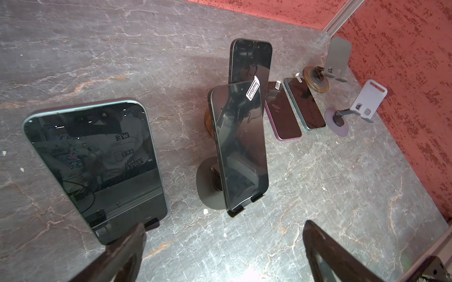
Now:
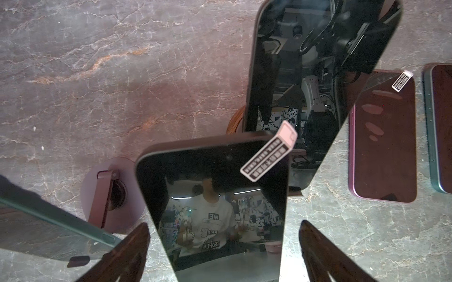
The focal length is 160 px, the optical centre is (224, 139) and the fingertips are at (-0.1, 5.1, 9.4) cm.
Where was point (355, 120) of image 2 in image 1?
[267, 104]
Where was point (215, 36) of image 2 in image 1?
[178, 67]
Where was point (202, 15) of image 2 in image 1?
[165, 54]
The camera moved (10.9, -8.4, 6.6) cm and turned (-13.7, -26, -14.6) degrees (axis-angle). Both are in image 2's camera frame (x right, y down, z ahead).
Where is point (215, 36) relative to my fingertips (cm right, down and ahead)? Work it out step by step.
Same point in image 1: (178, 67)
Lens distortion: small
Corrected for the turn = (178, 67) rotated by (13.7, 26, 14.6) degrees = (279, 13)
Shift in x = 279 - 215 = 64 px
Pixels from centre = 279 - 224 = 55 px
Depth = (focal length * move right - pixels from centre * move ahead) / shift = (160 * 10.9 - 55 * 6.6) / 64 = (1744 - 363) / 64 = 1381 / 64 = 21.6 cm
Right of the camera ≈ -1.2 cm
Down from the camera ≈ -13.1 cm
Offset = (right, down, depth) - fingertips = (-1.2, -13.1, 21.6) - (-0.1, 5.1, 9.4) = (-1.1, -18.2, 12.2) cm
Would closing now pinch that exact spot? no
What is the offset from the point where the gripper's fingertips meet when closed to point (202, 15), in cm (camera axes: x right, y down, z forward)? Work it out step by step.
Same point in image 1: (165, 54)
Lens distortion: small
Corrected for the turn = (165, 54) rotated by (13.7, 26, 14.6) degrees = (268, -4)
Shift in x = 268 - 202 = 66 px
Pixels from centre = 268 - 224 = 44 px
Depth = (focal length * move right - pixels from centre * move ahead) / shift = (160 * 10.9 - 44 * 6.6) / 66 = (1744 - 290.4) / 66 = 1453.6 / 66 = 22.0 cm
Right of the camera ≈ -3.0 cm
Down from the camera ≈ -16.2 cm
Offset = (right, down, depth) - fingertips = (-3.0, -16.2, 22.0) - (-0.1, 5.1, 9.4) = (-2.9, -21.3, 12.6) cm
Would closing now pinch that exact spot? no
